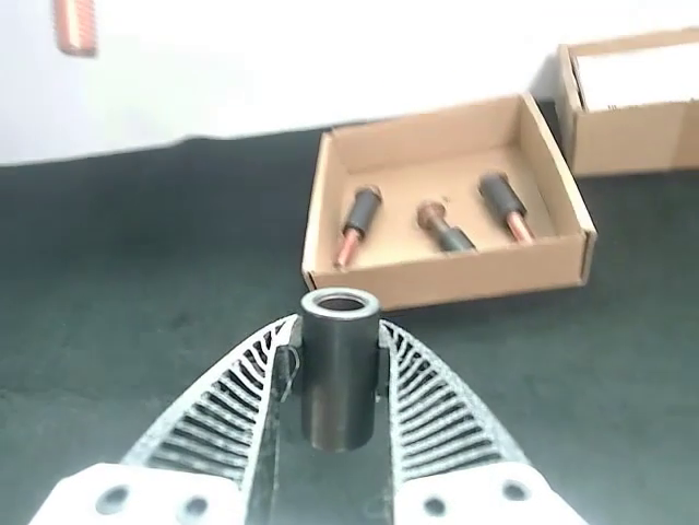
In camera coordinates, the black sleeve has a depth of 121 millimetres.
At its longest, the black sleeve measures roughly 42 millimetres.
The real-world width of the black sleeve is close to 19 millimetres.
